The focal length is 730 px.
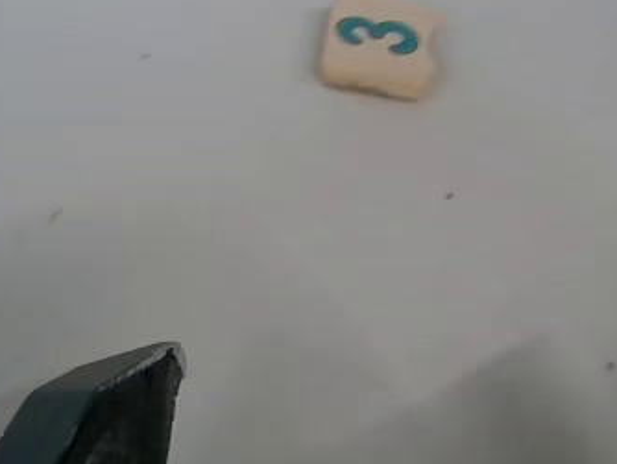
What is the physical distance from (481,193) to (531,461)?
62 mm

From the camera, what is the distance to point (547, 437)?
0.376ft

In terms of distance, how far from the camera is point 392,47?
0.588ft

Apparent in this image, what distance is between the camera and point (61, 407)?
0.241 ft

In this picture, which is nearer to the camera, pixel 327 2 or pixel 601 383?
pixel 601 383

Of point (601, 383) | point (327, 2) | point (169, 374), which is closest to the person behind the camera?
point (169, 374)

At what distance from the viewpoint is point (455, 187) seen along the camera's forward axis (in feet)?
0.51

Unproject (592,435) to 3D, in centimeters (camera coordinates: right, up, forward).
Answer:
(4.7, -3.4, 11.6)

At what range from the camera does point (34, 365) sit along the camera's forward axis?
0.376 feet

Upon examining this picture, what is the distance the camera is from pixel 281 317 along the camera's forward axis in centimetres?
12.6

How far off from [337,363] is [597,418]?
45 millimetres

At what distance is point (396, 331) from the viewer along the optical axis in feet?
0.41

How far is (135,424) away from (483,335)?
67 mm

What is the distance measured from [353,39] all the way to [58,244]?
0.09m

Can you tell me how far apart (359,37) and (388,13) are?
1.4 centimetres

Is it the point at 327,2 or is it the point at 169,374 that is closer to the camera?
the point at 169,374

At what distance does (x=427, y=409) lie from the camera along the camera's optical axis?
11.6 cm

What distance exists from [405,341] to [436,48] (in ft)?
0.31

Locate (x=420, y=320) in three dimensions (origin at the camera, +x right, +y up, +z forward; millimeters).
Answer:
(20, -16, 128)

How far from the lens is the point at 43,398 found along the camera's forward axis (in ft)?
0.25

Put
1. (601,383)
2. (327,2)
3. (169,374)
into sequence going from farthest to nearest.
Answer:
(327,2) → (601,383) → (169,374)

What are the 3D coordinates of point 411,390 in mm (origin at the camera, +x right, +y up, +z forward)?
(17, -26, 118)
